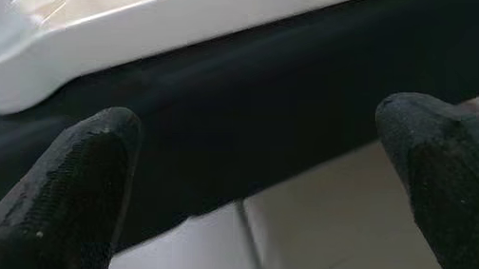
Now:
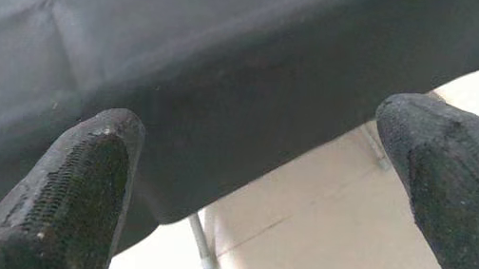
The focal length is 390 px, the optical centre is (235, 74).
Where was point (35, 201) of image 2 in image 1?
on the gripper
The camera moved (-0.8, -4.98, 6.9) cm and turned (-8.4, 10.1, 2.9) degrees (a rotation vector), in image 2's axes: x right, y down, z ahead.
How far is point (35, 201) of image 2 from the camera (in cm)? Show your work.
Match in image 1: it moves with the camera, so can't triangulate
Depth by eye: about 6.2 cm
